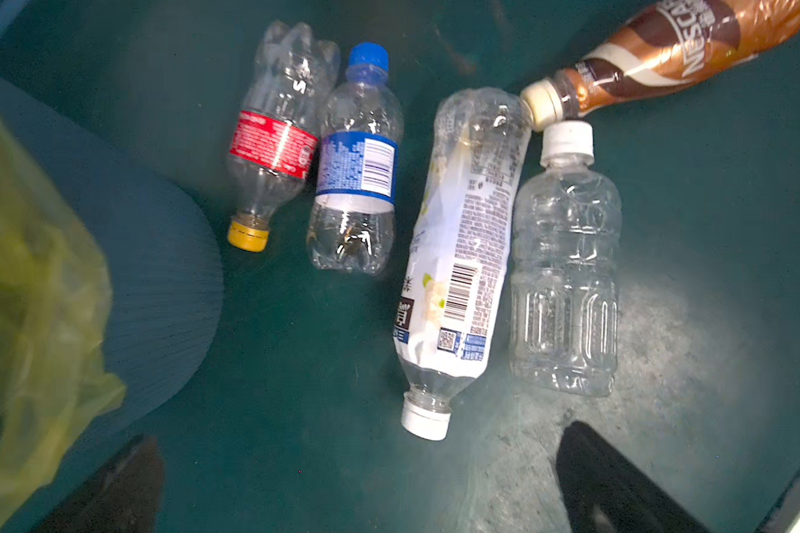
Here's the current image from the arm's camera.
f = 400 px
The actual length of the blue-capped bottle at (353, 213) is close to 15.3 centimetres.
